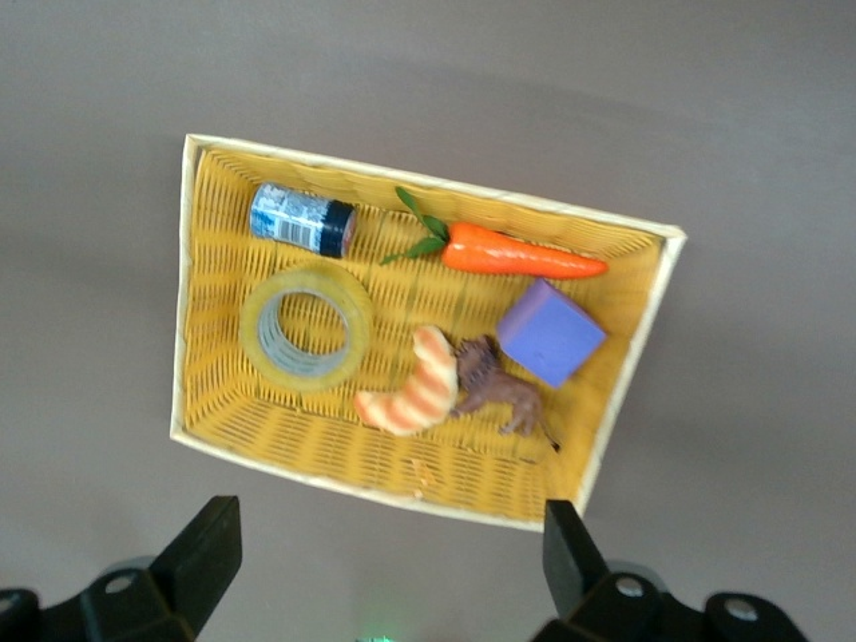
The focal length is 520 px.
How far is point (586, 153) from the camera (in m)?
0.44
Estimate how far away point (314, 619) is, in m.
0.61
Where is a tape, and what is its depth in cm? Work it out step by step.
Location: (284, 364)
Opposite edges: (244, 350), (372, 307)
Apparent size = √((372 − 244)² + (350 − 307)²) = 135 px
Physical size ≈ 12.0 cm
Depth = focal length × physical size ÷ apparent size = 520 × 12.0 ÷ 135 = 46.2 cm
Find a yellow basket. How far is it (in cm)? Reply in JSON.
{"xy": [462, 471], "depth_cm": 50.3}
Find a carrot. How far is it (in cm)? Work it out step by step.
Location: (468, 246)
Opposite edges: (431, 233), (606, 265)
Apparent size = √((606 − 431)² + (265 − 233)²) = 178 px
Physical size ≈ 15.5 cm
Depth = focal length × physical size ÷ apparent size = 520 × 15.5 ÷ 178 = 45.3 cm
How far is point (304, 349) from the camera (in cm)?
51.0
